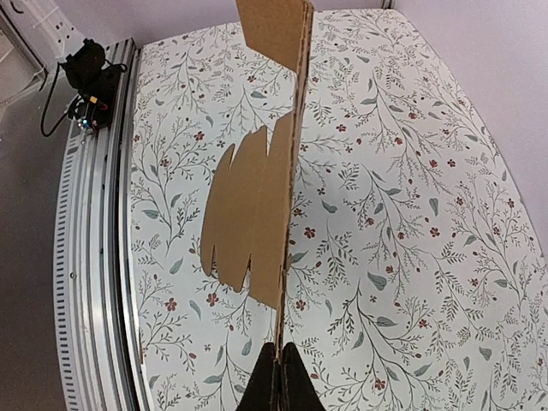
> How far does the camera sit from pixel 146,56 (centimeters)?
60.4 cm
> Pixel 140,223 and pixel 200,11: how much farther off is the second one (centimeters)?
17.7 cm
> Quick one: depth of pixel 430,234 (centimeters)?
41.1 cm
